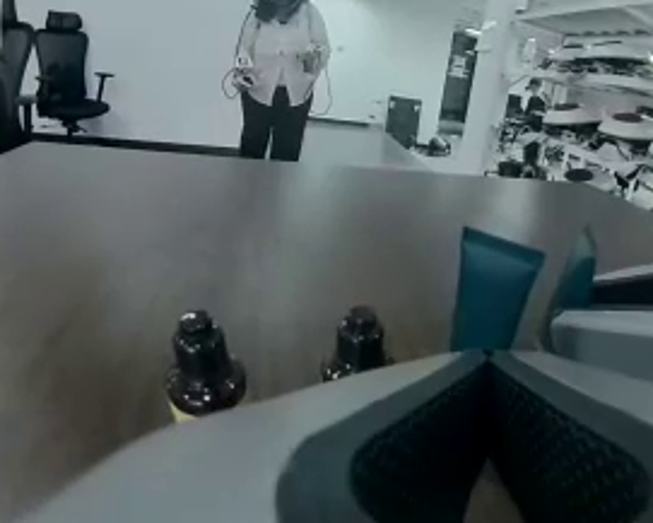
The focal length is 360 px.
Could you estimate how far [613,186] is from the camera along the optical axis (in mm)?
1572

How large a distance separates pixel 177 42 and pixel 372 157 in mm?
2238

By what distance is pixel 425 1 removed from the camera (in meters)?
4.760

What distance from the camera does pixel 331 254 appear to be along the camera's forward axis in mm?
360

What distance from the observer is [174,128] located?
132.45 inches

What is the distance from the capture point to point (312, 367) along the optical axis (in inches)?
9.02

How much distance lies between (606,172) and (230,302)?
84.44 inches

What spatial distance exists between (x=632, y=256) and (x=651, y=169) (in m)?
1.224

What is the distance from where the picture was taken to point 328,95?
5.606 m

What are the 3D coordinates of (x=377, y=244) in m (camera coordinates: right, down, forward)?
(0.050, -0.017, 0.380)

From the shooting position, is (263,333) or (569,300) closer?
(569,300)

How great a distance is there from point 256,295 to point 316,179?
318 millimetres

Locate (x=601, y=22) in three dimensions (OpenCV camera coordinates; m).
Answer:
(1.593, -1.478, 1.473)

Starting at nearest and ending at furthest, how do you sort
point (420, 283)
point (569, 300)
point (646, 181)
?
point (569, 300), point (420, 283), point (646, 181)

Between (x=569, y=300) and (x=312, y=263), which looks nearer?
(x=569, y=300)

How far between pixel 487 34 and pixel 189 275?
114.06 inches

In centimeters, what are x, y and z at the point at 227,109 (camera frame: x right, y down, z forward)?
(-96.2, -131.7, 332.4)

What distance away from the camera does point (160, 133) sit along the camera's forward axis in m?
3.373

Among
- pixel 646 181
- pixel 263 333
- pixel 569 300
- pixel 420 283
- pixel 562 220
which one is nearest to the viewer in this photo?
pixel 569 300

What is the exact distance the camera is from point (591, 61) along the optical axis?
1387 millimetres

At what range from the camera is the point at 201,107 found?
3291mm

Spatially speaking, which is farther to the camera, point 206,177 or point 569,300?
point 206,177

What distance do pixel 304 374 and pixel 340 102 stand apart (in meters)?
6.073
